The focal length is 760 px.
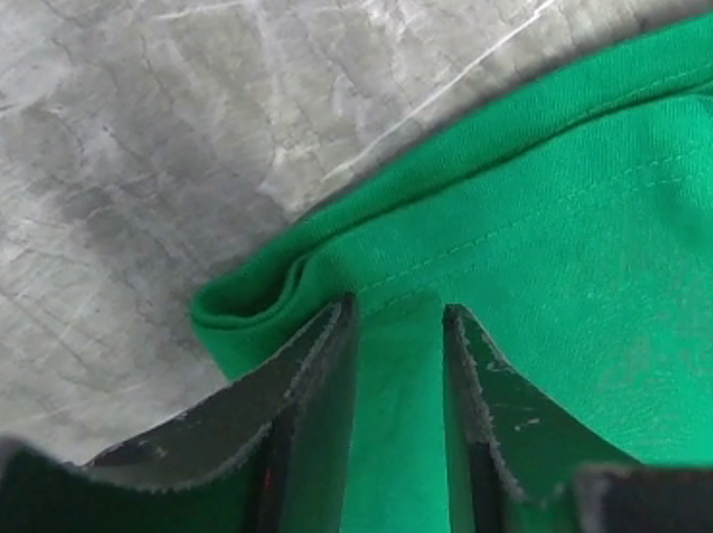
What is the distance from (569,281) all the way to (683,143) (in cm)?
4.0

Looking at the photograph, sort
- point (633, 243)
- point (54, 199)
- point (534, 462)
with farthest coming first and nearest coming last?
point (633, 243)
point (54, 199)
point (534, 462)

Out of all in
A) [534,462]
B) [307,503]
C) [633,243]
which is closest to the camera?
[534,462]

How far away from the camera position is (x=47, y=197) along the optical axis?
0.416ft

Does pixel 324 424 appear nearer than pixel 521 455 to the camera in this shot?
No

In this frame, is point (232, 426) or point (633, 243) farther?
point (633, 243)

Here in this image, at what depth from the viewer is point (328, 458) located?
0.126 m

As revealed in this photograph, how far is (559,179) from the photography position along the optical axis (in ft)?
0.517

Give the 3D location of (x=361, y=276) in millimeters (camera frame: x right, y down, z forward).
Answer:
(1, 2, 152)

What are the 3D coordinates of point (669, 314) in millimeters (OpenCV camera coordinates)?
(81, 13, 189)

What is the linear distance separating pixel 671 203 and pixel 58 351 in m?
0.133

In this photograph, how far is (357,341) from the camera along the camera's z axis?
157 millimetres

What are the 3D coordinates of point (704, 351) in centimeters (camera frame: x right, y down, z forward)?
(9.6, 2.3, 20.1)

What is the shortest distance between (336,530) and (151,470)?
0.260 feet

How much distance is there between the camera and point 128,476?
0.220 feet

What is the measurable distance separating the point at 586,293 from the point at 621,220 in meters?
0.020

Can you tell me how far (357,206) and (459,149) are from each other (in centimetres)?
2.3

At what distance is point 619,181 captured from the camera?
163 mm

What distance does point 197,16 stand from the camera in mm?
124

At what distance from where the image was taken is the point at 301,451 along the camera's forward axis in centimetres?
10.0

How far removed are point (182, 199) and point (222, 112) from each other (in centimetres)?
1.7

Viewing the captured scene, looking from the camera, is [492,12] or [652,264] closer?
[492,12]

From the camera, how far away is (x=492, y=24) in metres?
0.144
